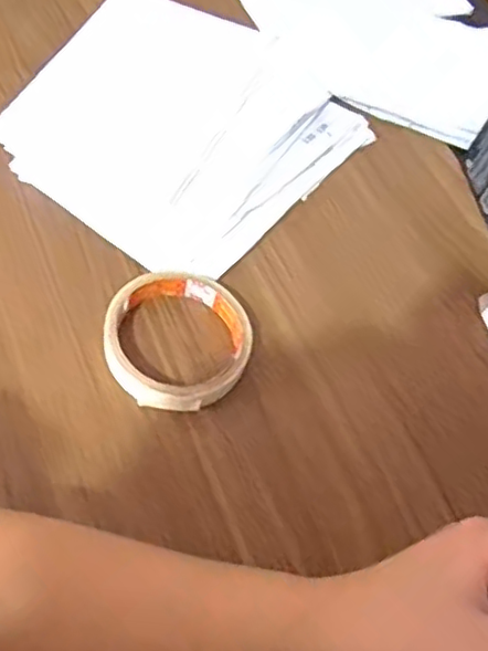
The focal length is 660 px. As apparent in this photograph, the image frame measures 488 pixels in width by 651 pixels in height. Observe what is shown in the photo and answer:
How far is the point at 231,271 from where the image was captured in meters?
0.446

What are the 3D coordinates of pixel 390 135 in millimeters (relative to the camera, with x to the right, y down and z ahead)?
(113, -150, 544)

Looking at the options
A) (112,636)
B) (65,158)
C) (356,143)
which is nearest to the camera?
(112,636)

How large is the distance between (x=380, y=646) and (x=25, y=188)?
0.361m

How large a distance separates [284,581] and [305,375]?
0.510 feet

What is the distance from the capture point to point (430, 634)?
0.918 ft

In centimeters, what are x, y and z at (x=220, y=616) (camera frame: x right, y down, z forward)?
(-1.2, 12.9, 29.5)

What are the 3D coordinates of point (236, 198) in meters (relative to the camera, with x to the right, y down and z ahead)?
(-0.007, -0.090, 0.472)

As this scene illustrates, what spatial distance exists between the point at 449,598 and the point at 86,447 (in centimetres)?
19.6

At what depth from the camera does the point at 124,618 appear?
290mm

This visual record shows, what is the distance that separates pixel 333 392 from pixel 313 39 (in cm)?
33.6

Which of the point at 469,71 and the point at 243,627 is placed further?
the point at 469,71

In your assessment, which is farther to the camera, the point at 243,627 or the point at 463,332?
the point at 463,332

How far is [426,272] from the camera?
0.475 metres

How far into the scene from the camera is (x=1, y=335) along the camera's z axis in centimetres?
39.9

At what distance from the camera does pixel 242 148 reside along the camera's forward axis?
0.493 metres

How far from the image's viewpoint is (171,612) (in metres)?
0.294

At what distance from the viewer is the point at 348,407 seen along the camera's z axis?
423 mm

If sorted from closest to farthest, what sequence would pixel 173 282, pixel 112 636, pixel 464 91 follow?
pixel 112 636, pixel 173 282, pixel 464 91

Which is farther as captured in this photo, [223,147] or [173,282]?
[223,147]

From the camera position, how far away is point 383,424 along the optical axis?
42.2 cm

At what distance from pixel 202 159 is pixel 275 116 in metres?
0.079

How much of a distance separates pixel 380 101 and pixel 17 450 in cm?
40.3
